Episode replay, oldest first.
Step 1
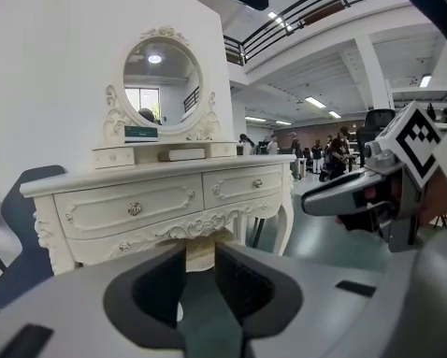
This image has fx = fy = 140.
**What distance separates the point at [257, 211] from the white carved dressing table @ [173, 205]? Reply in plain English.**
Around 12.0 in.

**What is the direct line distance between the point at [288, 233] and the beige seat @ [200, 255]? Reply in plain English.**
Approximately 16.5 in.

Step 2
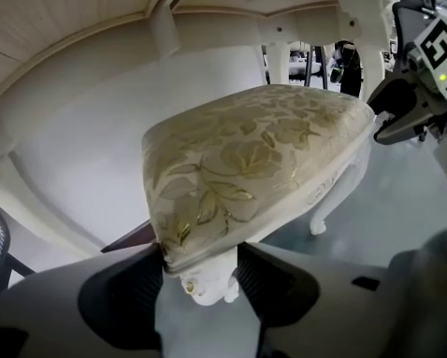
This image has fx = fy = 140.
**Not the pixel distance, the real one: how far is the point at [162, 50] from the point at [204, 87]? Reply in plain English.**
Just about 6.7 in.

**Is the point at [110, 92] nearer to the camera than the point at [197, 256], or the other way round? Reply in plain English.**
I'd say the point at [197, 256].

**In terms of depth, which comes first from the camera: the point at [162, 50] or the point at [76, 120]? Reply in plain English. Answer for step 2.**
Going with the point at [76, 120].

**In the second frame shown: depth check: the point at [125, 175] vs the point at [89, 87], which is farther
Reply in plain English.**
I'd go with the point at [125, 175].

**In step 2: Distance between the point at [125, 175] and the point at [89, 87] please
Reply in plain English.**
Straight line: 10.0 in.

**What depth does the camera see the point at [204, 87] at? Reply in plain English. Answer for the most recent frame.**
It's about 15.9 in away.

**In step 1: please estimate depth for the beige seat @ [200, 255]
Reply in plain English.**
Around 17.9 in.

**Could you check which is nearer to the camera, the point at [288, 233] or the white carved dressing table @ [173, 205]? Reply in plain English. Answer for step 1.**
It looks like the white carved dressing table @ [173, 205] is nearer.

